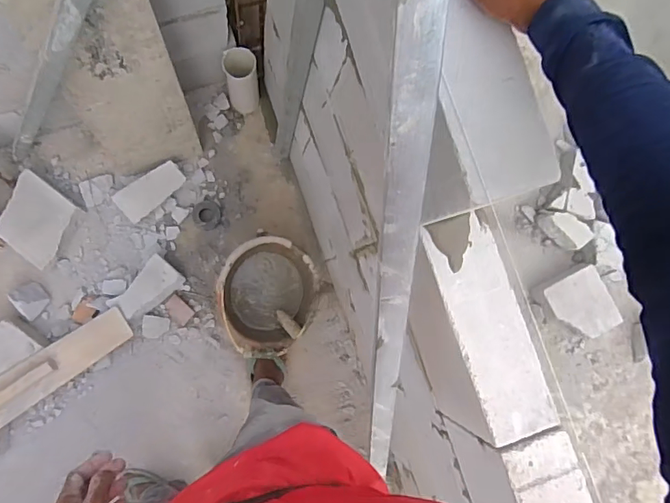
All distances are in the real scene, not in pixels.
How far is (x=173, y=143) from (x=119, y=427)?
81.2 cm

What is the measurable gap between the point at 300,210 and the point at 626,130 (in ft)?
3.56

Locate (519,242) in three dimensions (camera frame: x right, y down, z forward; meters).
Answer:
(0.552, -0.028, 1.540)

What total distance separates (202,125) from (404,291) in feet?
3.43

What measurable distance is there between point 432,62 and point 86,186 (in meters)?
1.23

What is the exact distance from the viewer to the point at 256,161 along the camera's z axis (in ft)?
4.57

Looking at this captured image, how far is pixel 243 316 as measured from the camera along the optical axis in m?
1.24

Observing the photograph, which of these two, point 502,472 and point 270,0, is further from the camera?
point 270,0

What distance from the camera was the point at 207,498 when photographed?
48.2 cm

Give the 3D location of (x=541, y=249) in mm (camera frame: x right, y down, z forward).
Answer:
(608, -7, 1522)

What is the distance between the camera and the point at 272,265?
4.068ft

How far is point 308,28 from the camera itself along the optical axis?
0.79 metres

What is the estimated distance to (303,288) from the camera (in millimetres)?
1244

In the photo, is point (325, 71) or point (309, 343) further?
point (309, 343)

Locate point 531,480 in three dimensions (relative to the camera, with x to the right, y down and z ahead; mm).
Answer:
(255, 303, 667)

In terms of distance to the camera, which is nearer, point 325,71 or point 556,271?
point 325,71

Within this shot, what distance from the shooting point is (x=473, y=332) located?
2.254 feet

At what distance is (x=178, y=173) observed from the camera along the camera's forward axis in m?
1.31

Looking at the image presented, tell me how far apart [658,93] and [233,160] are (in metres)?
1.15

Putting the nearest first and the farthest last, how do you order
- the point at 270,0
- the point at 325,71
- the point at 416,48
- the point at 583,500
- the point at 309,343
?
the point at 416,48, the point at 583,500, the point at 325,71, the point at 270,0, the point at 309,343

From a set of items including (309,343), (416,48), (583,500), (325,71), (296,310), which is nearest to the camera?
(416,48)

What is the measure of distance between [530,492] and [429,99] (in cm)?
55.6

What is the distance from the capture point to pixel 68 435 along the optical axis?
126.6 centimetres
